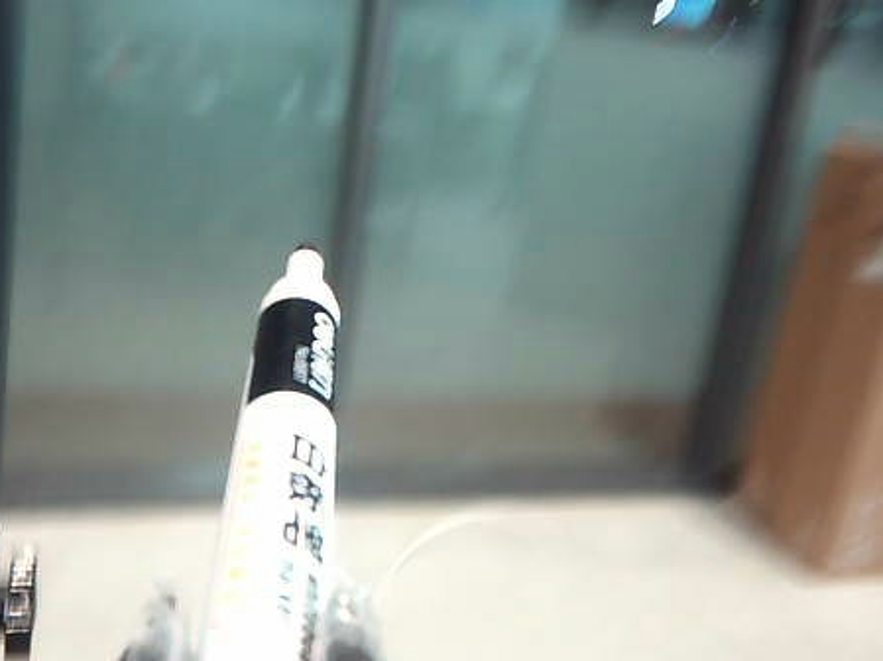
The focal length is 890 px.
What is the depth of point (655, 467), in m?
1.961
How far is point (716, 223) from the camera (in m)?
1.802
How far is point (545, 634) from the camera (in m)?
1.575
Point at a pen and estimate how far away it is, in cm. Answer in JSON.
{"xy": [288, 447], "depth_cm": 11.3}
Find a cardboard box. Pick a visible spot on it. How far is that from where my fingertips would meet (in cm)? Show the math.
Where the fingertips would meet: at (252, 613), depth ≈ 9.6 cm
Cardboard box: at (856, 366), depth ≈ 152.3 cm
Forward = object depth − fingertip depth = 152.3 − 9.6 = 142.7 cm
Right of the fingertips ≈ 89.1 cm
Down from the fingertips ≈ 13.6 cm
Distance = √(forward² + right² + down²) = √(142.7² + 89.1² + 13.6²) = 168.8 cm
